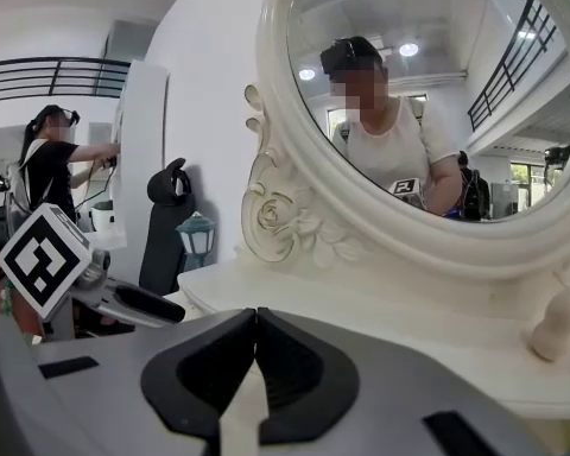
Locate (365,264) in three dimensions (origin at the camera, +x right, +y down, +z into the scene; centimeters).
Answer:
(9.8, 4.4, 21.1)

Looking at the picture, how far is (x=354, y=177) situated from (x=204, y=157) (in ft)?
1.843

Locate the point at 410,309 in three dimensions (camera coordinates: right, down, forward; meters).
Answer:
(0.146, 0.093, 0.179)

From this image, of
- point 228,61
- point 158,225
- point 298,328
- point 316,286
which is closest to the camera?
point 298,328

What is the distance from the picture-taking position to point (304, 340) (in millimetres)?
72

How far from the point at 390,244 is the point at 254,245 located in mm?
209

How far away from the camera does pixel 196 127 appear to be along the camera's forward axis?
0.599 meters

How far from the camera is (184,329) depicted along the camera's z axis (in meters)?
0.071

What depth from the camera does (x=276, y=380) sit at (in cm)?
8.4

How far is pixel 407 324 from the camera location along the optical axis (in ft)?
0.543

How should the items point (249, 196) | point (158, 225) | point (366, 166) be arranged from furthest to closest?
point (158, 225) > point (249, 196) > point (366, 166)

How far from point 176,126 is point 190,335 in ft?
3.301

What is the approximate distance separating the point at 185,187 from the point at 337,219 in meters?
0.644

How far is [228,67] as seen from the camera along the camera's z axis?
0.442 metres

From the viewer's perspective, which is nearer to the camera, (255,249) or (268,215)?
(268,215)

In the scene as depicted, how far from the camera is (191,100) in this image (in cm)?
61.2

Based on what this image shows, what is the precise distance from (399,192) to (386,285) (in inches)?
4.21

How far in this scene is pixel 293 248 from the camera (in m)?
0.265

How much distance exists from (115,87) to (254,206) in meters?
3.955

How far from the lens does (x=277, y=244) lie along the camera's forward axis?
11.08 inches

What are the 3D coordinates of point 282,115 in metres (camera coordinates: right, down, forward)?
(-0.001, -0.161, 0.232)

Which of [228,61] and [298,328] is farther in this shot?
[228,61]

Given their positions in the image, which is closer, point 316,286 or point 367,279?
point 367,279
